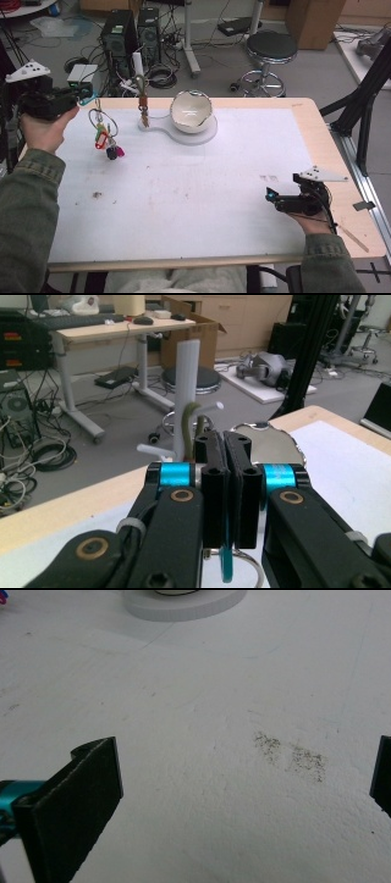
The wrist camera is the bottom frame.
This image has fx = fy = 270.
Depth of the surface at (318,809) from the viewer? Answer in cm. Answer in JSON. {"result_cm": 14.6}
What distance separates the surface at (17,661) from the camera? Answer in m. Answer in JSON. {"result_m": 0.301}
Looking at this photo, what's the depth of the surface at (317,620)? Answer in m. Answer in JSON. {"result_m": 0.274}
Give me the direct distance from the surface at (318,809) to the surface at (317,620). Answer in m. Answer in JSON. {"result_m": 0.220}
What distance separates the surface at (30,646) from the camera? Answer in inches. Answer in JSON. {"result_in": 12.5}
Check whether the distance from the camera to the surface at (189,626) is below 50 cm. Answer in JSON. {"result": true}
